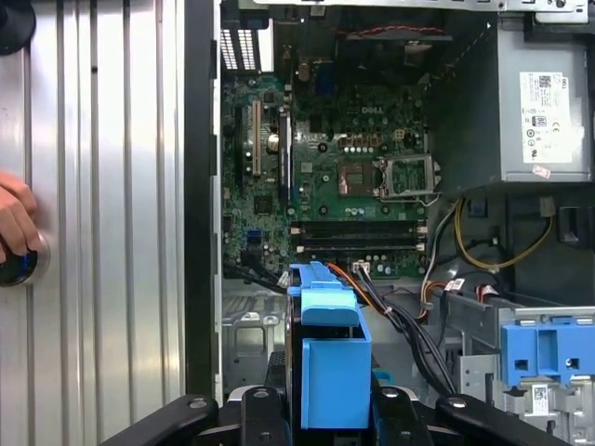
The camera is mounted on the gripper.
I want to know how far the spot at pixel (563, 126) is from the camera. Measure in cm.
30.9 cm
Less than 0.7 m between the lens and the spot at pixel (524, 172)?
yep
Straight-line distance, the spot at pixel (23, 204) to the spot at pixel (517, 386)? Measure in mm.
529 mm
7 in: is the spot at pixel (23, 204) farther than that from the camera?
yep
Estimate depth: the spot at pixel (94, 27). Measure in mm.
454 mm
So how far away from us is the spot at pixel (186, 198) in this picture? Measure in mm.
277 mm
